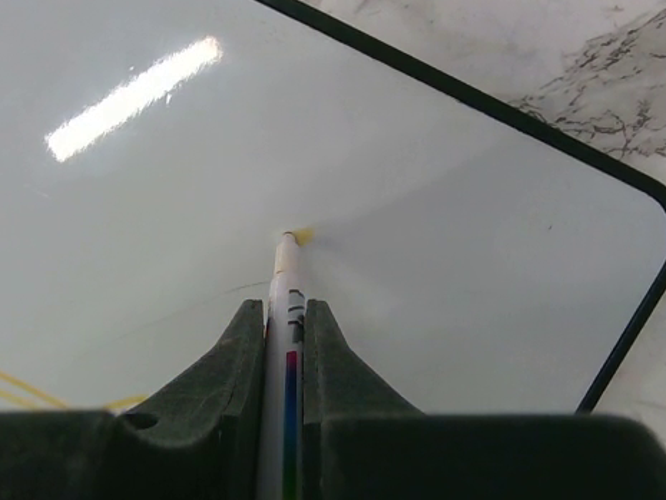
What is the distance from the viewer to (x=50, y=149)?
173 mm

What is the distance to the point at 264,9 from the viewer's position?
16.9 centimetres

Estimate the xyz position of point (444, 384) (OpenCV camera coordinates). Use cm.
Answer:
(4.1, 5.0, 21.0)

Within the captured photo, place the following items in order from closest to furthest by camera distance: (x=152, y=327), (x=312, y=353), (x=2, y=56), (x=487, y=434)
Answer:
(x=487, y=434) < (x=312, y=353) < (x=2, y=56) < (x=152, y=327)

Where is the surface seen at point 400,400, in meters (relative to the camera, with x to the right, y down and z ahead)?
(0.010, 0.023, 0.087)

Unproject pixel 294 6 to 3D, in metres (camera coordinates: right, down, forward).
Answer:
(-0.012, -0.074, 0.169)

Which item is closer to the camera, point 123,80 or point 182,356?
point 123,80

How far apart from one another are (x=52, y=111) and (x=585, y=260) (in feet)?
0.607

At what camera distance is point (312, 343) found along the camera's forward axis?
0.114 meters

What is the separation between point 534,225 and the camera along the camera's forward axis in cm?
19.6

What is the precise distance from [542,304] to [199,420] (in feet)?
0.523

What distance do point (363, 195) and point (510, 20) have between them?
5.27 inches

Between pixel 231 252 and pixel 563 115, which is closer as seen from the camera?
pixel 231 252

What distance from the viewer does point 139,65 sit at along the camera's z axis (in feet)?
0.555

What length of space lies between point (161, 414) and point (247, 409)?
19 mm

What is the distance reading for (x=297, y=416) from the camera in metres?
0.107

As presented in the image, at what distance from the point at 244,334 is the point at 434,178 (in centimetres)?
9.6

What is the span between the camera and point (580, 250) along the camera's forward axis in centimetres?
20.0

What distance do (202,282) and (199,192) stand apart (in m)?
0.031

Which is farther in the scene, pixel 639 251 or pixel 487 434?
pixel 639 251

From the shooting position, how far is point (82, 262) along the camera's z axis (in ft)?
0.600

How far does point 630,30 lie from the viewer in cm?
23.5

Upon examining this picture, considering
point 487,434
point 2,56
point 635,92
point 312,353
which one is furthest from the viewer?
point 635,92
